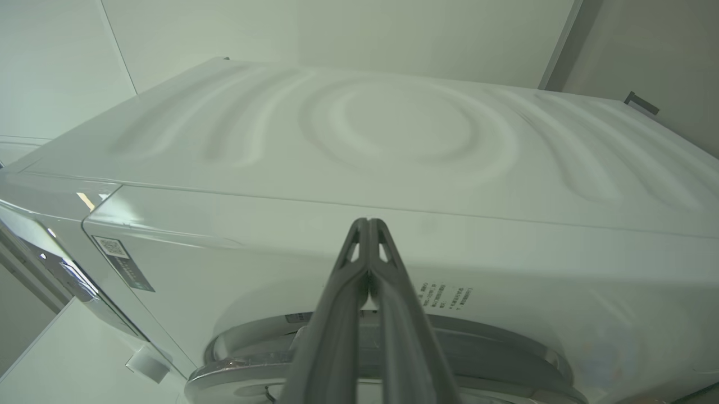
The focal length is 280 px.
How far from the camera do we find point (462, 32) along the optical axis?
0.592 m

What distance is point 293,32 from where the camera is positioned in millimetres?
617

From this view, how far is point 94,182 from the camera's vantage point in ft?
0.681

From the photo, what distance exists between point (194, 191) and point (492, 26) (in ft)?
2.160

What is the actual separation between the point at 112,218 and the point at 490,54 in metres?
0.716

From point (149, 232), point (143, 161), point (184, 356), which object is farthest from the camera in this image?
point (184, 356)

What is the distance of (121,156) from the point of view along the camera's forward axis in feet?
0.769

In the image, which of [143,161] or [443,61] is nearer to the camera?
[143,161]

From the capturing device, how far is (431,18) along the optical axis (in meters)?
0.580

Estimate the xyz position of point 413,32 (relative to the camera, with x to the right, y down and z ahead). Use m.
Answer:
(0.123, -0.360, 0.599)

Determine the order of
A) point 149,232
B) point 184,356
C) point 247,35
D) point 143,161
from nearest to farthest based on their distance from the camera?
point 149,232 → point 143,161 → point 184,356 → point 247,35

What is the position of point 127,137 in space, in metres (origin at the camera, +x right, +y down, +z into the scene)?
(-0.215, -0.057, 0.257)

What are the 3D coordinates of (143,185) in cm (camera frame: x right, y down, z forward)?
(-16.3, -1.0, 21.0)

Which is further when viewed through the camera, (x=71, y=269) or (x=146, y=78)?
(x=146, y=78)

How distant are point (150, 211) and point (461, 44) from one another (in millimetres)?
658

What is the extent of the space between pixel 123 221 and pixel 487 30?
70.0 cm

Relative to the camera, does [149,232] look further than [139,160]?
No

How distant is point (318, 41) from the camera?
62.4 cm

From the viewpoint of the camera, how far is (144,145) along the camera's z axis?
0.250 meters

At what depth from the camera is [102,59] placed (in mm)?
665

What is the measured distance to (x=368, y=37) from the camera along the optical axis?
612 mm

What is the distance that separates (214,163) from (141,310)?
5.74 inches

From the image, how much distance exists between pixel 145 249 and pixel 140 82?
73.8cm
